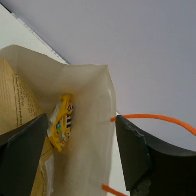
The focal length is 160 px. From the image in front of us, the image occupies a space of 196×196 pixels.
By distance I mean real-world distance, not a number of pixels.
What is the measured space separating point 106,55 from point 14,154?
0.345m

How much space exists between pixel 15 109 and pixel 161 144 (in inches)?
5.62

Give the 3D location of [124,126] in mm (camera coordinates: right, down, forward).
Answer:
(19, 21, 118)

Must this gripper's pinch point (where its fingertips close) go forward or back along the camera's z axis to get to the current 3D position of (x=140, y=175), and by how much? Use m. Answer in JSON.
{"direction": "back", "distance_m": 0.066}

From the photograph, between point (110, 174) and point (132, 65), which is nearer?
point (132, 65)

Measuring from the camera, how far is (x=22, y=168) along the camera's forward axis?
0.091 metres

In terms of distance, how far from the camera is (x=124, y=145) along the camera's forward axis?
0.116 m

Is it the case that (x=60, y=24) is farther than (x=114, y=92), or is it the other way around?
(x=114, y=92)

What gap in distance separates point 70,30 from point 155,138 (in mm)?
371

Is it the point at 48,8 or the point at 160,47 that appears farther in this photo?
the point at 48,8

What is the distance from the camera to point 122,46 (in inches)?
13.81

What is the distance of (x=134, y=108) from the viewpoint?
0.484 metres

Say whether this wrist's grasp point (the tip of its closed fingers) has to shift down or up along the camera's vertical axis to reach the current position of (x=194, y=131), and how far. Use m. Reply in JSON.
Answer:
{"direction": "down", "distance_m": 0.067}

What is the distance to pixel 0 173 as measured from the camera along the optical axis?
0.223 feet

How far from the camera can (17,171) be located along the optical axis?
0.279ft

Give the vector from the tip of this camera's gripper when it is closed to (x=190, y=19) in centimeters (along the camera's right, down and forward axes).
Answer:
(15.7, -13.8, 10.4)

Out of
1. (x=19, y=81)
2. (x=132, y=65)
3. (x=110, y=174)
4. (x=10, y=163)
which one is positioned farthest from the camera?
(x=110, y=174)

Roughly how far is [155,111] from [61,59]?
31.4 cm

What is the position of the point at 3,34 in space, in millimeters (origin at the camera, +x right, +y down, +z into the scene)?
(-258, -175, 421)

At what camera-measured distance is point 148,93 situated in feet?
1.345

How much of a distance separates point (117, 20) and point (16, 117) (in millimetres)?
259

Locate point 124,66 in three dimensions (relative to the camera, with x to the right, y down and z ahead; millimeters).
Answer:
(62, -75, 387)

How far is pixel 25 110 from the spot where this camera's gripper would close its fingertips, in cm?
6.7

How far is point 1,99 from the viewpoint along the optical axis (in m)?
0.151

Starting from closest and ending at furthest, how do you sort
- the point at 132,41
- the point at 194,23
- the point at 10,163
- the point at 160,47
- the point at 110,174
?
1. the point at 10,163
2. the point at 194,23
3. the point at 160,47
4. the point at 132,41
5. the point at 110,174

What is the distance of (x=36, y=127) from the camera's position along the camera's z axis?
0.116m

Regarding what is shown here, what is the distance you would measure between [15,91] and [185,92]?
0.332 metres
